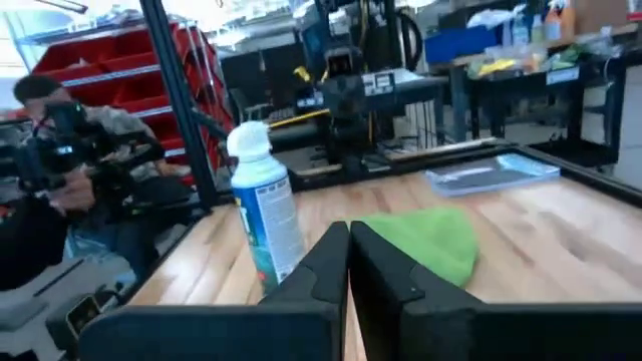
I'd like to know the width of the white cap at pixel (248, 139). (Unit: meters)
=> 0.045 meters
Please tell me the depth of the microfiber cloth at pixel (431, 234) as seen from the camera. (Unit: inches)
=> 16.2 inches
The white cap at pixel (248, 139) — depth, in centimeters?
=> 36.0 centimeters
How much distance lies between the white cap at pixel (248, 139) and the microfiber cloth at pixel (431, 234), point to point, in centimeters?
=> 25.3 centimeters
